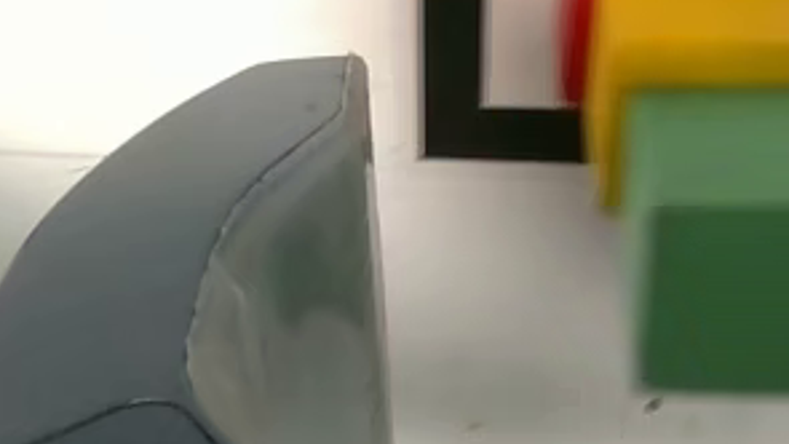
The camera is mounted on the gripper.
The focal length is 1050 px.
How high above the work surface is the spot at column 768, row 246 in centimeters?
Its height is 12.1 cm.
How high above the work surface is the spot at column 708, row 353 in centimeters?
It's 12.3 cm up.
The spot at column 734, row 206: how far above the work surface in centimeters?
It's 12.1 cm up.
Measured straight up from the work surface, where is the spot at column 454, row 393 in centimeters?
Its height is 0.0 cm.
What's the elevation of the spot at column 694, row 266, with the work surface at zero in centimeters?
It's 12.2 cm up.
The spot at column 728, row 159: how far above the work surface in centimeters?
It's 10.8 cm up.
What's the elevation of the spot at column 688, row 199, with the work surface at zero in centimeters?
It's 11.9 cm up.
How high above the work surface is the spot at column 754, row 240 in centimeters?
It's 12.1 cm up.
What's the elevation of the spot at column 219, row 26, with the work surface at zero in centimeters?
It's 0.0 cm up.
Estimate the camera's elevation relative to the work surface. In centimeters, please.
It's 25.6 cm up.
